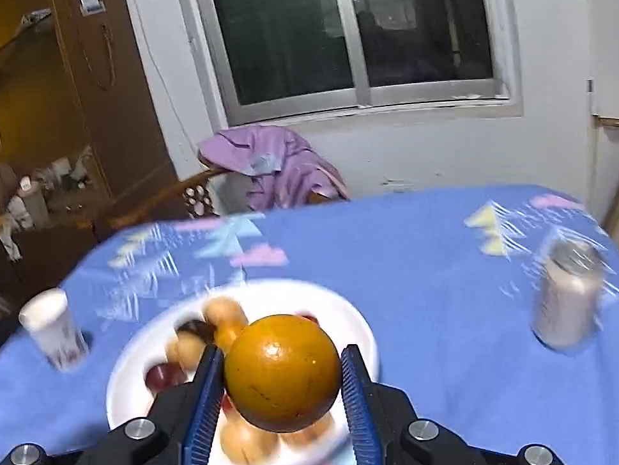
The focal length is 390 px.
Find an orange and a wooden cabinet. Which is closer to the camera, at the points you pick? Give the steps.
Orange: at (283, 373), depth ≈ 10.6 cm
Wooden cabinet: at (26, 76), depth ≈ 138.9 cm
Depths: 10.6 < 138.9
Answer: orange
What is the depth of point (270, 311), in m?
0.435
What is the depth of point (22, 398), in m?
0.391
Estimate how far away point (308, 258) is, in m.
0.539
